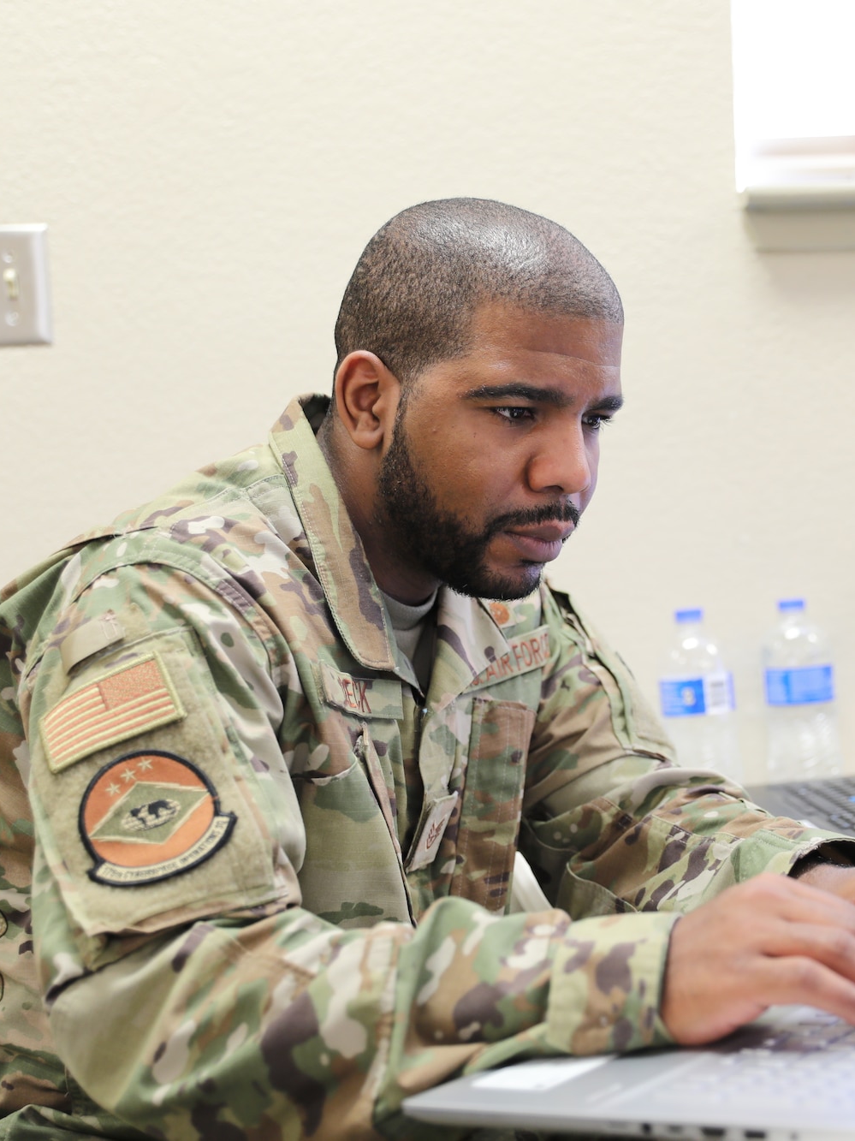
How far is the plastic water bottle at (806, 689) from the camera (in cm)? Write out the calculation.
Endpoints: (789, 599), (806, 779)
Physical size ≈ 24.6 cm
Size in pixels = √((806 - 789)² + (779 - 599)²) = 181 px
Focal length ≈ 1330 px
Depth = focal length · physical size / size in pixels = 1330 · 24.6 / 181 = 180.8 cm
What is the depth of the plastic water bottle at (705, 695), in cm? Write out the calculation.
Endpoints: (689, 607), (703, 768)
Physical size ≈ 21.5 cm
Size in pixels = √((703 - 689)² + (768 - 607)²) = 162 px
Depth = focal length · physical size / size in pixels = 1330 · 21.5 / 162 = 176.5 cm
